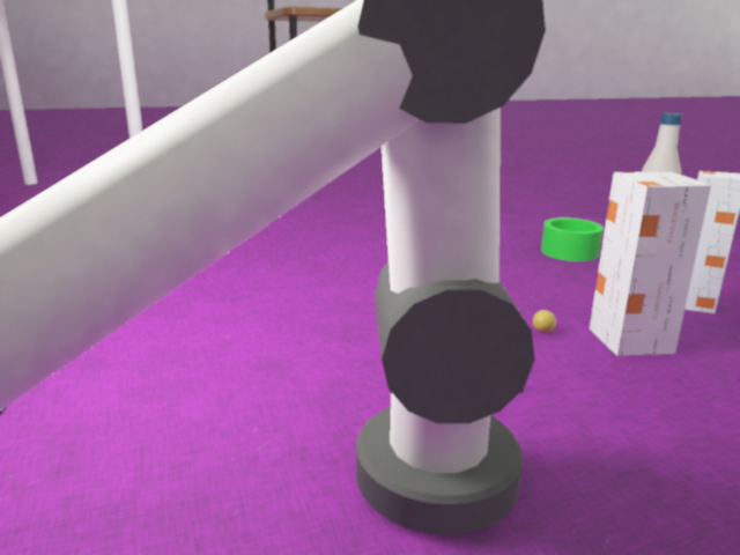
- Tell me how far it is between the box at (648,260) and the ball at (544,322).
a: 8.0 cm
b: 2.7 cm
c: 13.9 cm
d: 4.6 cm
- c
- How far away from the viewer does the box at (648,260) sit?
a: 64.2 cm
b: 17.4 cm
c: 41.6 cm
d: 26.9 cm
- a
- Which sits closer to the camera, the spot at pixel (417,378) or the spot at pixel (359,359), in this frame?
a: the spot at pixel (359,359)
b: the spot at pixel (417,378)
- b
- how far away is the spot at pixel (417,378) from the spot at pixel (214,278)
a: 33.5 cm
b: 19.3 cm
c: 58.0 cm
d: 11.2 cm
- c
